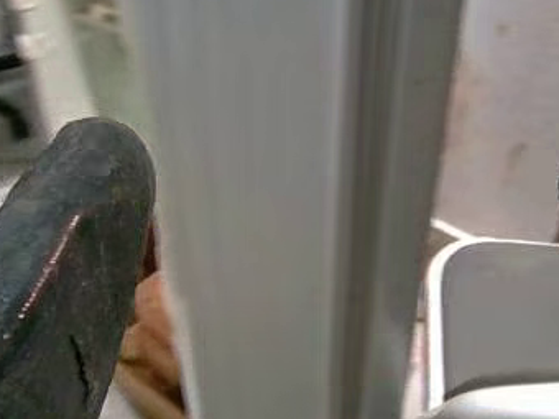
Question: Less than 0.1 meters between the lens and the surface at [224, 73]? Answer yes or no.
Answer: No.

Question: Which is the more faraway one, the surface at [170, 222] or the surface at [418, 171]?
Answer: The surface at [170, 222].

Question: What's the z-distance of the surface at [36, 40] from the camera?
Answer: Approximately 0.998 meters.

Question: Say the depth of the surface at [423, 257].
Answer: Approximately 0.311 meters.

